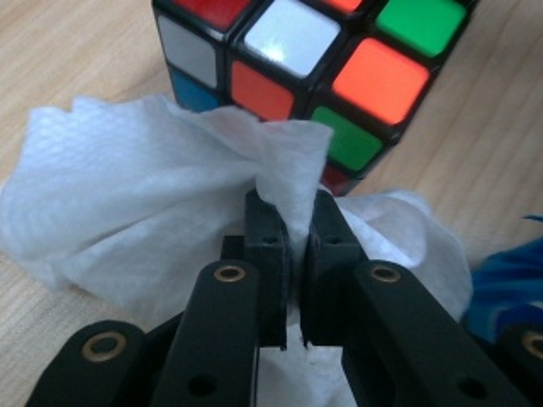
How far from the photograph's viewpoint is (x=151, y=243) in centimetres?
9.6

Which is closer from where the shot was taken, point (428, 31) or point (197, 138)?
point (428, 31)

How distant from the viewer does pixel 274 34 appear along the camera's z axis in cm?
7.1

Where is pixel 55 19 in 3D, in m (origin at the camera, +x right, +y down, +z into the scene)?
(-0.080, -0.068, 0.131)

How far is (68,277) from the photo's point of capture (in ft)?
0.313

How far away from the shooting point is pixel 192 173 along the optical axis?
0.096 m

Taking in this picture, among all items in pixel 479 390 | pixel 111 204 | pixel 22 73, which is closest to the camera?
pixel 479 390

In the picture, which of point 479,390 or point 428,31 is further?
point 428,31

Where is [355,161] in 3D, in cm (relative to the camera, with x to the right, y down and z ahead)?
(1.7, -0.8, 7.5)

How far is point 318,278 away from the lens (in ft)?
0.242

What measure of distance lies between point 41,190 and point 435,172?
0.123 meters

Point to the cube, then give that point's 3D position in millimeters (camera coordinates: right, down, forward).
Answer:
[299,51], at (5, -29, 71)

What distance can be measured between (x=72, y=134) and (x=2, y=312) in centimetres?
5.6

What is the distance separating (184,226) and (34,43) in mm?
94

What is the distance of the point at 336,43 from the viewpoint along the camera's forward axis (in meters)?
0.072

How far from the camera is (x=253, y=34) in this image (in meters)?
0.071

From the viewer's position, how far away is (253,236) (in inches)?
2.95

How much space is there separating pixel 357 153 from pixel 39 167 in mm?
87

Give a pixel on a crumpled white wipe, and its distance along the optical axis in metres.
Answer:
[138,211], 0.094 metres
